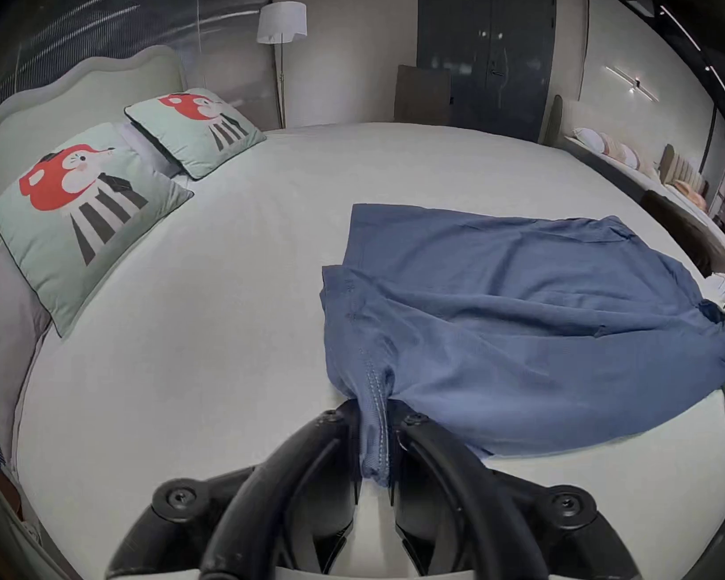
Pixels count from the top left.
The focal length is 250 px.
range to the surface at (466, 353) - 17.2 cm
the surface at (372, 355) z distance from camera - 17.6 cm
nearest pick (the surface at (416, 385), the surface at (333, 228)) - The surface at (416, 385)
